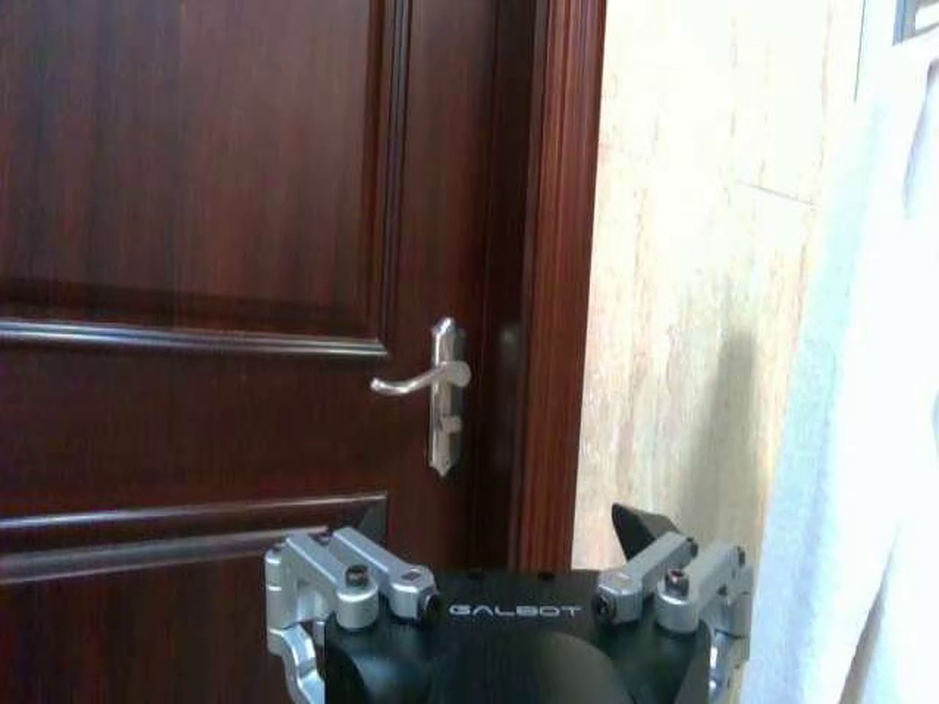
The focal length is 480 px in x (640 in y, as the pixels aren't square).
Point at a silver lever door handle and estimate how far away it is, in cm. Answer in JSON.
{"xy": [448, 373], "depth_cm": 55.6}
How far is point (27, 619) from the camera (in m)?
0.455
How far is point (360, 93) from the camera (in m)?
0.543
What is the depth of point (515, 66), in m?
0.571
